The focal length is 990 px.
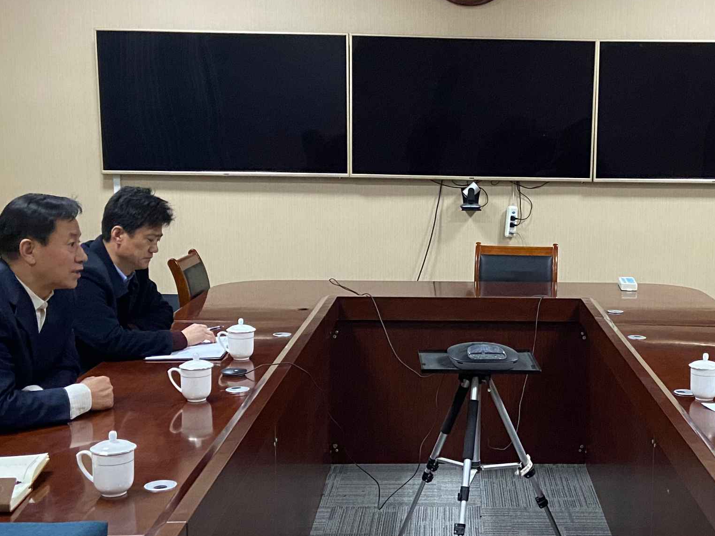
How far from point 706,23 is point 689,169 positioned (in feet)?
2.65

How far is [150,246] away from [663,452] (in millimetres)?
1850

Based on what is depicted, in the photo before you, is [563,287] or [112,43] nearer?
[563,287]

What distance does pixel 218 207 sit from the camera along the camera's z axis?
5.71 metres

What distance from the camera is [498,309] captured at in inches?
152

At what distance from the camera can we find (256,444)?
2.31 metres

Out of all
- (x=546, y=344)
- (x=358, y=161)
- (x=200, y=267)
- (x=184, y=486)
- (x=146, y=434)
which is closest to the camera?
(x=184, y=486)

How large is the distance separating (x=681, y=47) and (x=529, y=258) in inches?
65.6

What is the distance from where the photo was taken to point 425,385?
3923 mm

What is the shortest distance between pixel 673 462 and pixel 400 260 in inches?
138

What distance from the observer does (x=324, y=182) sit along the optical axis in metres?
5.65

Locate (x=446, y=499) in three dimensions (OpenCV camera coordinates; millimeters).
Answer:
(334, 866, 3670)

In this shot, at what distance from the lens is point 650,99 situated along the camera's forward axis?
537cm

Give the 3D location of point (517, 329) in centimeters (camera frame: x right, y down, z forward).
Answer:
(64, 25, 388)

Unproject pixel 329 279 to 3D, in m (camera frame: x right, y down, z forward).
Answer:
(-0.13, 0.06, 4.91)

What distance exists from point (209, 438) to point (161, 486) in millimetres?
301

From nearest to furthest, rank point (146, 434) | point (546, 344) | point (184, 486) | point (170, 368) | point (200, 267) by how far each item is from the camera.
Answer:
point (184, 486) → point (146, 434) → point (170, 368) → point (546, 344) → point (200, 267)

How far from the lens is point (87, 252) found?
3407 mm

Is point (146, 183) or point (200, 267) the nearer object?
point (200, 267)

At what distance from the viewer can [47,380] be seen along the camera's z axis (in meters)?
2.67

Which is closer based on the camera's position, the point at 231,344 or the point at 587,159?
the point at 231,344

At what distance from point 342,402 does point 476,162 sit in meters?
2.07

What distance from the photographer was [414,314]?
12.9 ft
